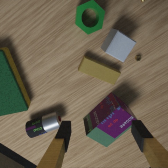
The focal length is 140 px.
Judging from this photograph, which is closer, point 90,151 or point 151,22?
point 151,22

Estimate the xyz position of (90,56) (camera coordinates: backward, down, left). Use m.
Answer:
(-0.235, -0.048, -0.011)

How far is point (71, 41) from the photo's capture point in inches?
8.69

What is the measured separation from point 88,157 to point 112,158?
7.0 cm

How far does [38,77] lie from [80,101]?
0.09 metres

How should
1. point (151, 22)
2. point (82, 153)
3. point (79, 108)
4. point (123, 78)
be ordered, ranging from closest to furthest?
point (151, 22) → point (123, 78) → point (79, 108) → point (82, 153)

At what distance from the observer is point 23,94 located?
0.770 ft

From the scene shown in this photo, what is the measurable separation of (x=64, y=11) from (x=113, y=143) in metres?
0.31

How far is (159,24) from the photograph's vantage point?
224 millimetres

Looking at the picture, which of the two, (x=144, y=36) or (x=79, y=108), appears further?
(x=79, y=108)

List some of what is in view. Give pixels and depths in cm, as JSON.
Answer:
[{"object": "block", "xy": [98, 70], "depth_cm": 23.3}, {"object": "nut", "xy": [98, 15], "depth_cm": 19.1}, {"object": "box", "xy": [108, 120], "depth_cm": 24.1}, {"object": "battery", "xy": [43, 124], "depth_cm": 25.2}]

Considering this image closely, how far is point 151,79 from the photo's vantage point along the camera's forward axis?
10.65 inches

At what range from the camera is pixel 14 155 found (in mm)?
1445

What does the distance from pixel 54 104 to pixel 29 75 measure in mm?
73

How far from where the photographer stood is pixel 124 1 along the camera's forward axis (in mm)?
203

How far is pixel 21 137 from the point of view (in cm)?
29.9

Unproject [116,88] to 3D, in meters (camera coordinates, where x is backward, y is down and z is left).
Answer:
(-0.270, 0.008, -0.064)

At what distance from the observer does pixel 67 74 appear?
0.804 feet
